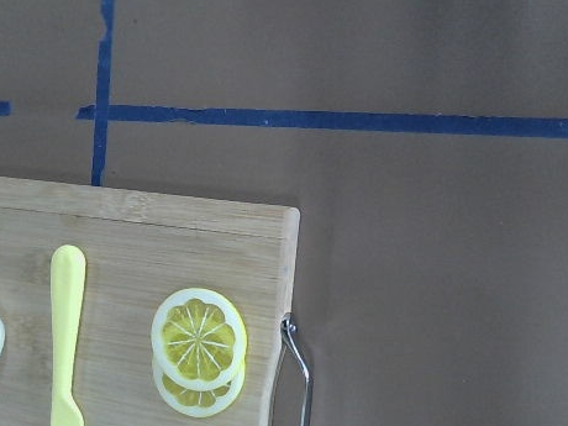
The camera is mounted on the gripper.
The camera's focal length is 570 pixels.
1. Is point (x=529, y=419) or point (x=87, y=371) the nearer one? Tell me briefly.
Looks like point (x=529, y=419).
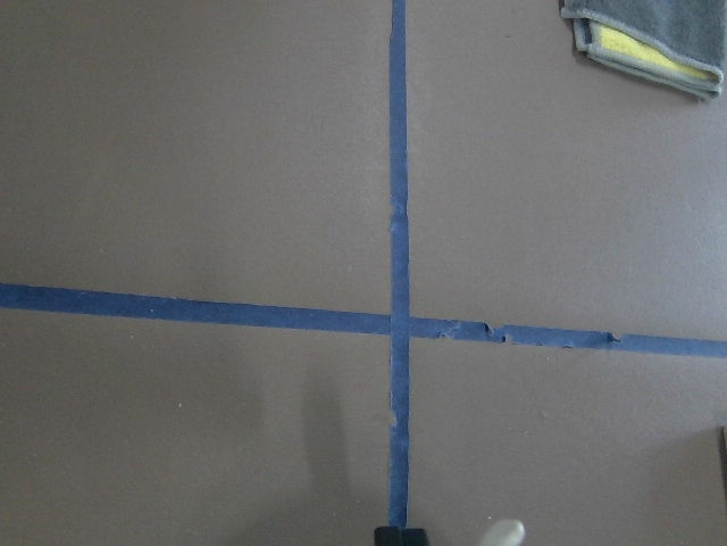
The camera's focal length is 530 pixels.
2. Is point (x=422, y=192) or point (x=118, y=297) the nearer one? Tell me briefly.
Looks like point (x=118, y=297).
